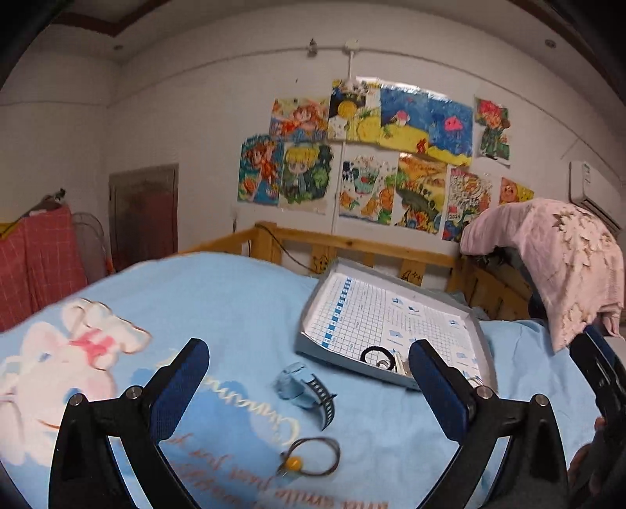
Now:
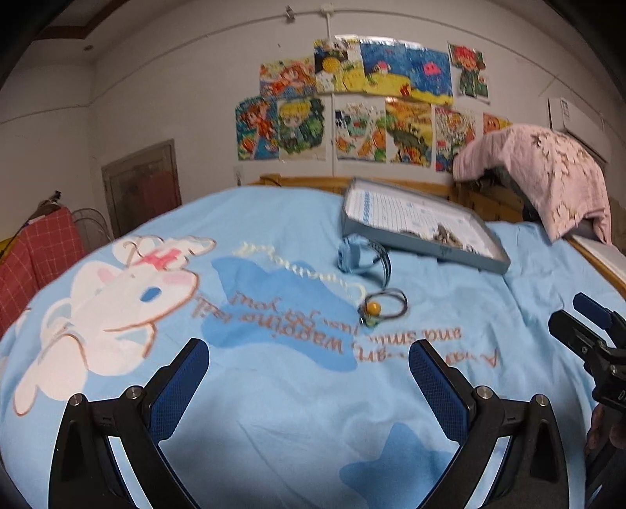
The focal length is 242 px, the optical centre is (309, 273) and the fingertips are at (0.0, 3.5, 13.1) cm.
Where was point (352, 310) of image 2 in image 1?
[273, 456]
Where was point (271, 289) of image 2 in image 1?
[186, 418]
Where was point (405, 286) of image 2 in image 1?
[350, 430]
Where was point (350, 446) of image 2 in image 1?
out of view
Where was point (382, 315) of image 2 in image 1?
[304, 470]
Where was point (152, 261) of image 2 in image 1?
[86, 347]
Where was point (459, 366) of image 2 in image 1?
out of view
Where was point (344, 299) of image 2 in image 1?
[267, 441]
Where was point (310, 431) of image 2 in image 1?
out of view
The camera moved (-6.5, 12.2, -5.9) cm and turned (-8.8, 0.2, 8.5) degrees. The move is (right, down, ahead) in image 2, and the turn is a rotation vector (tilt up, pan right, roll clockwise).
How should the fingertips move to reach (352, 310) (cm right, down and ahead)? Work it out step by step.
Same point in image 1: (273, 456)
Lens distortion: too large to triangulate
Depth ≈ 28.7 cm
Right of the camera ≈ 5.2 cm
Down from the camera ≈ 4.5 cm
From the fingertips = (right, down, depth) − fingertips = (5.2, 4.5, 28.7) − (0.0, 3.5, 13.1) = (5.2, 1.0, 15.6) cm
Would the fingertips close on that exact spot? no
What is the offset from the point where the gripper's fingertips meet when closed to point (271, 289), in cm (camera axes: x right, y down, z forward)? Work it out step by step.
Same point in image 1: (186, 418)
Lens distortion: too large to triangulate
Depth ≈ 27.8 cm
Right of the camera = (x − centre x) × depth ÷ focal length = (271 − 309) × 27.8 ÷ 242 = -4.4 cm
Down from the camera = (y − centre y) × depth ÷ focal length = (289 − 273) × 27.8 ÷ 242 = 1.8 cm
From the fingertips = (right, down, depth) − fingertips = (-4.4, 1.8, 27.8) − (0.0, 3.5, 13.1) = (-4.4, -1.7, 14.7) cm
Would the fingertips close on that exact spot? no
